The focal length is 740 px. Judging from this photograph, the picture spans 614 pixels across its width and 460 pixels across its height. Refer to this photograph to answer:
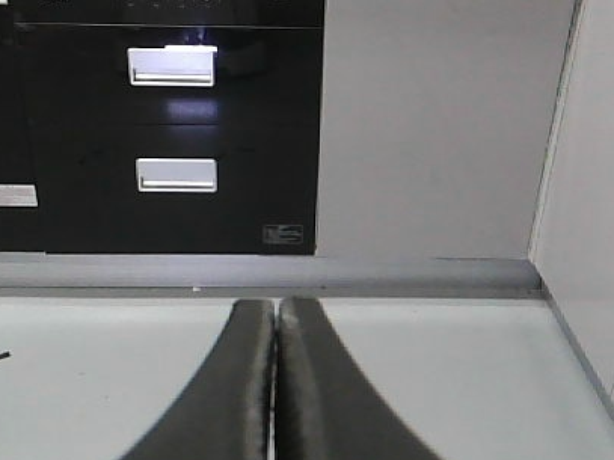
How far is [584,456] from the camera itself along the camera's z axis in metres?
1.330

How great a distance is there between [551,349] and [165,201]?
0.843 metres

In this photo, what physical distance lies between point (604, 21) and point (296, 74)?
0.541 meters

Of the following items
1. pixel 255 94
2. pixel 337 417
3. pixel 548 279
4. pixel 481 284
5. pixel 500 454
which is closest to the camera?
pixel 337 417

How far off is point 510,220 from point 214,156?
63.5 cm

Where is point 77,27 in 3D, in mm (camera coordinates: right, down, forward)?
(-428, -378, 1363)

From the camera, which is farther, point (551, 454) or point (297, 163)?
point (297, 163)

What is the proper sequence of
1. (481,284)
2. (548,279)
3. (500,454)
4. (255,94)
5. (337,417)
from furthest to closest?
(481,284) > (548,279) > (255,94) > (500,454) > (337,417)

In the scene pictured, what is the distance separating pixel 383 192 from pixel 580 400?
530 mm

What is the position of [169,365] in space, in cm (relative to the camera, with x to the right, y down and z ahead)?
(-26.7, 26.3, 147.6)

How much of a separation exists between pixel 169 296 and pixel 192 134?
39.9 cm

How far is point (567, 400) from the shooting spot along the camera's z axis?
1.452 meters

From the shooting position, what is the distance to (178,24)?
4.366 ft

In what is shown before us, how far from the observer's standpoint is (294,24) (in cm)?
134.4

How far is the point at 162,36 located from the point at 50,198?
0.444 meters

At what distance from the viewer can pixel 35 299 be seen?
5.412 ft

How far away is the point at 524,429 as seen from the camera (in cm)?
137.7

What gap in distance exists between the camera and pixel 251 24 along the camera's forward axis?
4.404 ft

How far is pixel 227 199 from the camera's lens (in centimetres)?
153.3

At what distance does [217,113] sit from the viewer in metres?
1.430

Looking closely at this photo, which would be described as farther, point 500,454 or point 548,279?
point 548,279

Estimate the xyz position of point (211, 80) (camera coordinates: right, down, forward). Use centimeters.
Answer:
(-17.9, -28.2, 139.3)
